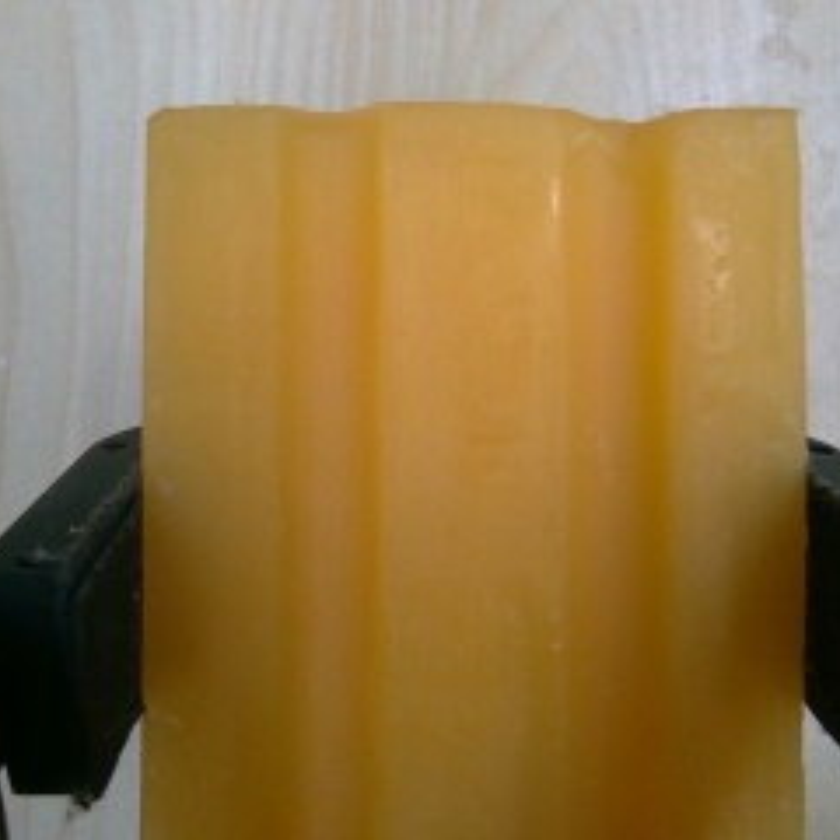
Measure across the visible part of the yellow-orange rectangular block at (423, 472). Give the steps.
Actual size ≈ 6.6 cm
Edges: (145, 472), (803, 472)
Size in pixels = 803 − 145 = 658 px
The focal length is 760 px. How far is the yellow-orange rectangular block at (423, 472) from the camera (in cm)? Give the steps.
Distance from the camera = focal length × actual size ÷ size in pixels = 760 × 6.6 ÷ 658 = 7.6 cm
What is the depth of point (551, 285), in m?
0.074
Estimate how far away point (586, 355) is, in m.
0.075
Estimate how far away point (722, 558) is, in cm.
7.5
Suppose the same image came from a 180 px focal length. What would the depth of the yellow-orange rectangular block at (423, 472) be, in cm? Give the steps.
Distance from the camera = focal length × actual size ÷ size in pixels = 180 × 6.6 ÷ 658 = 1.8 cm
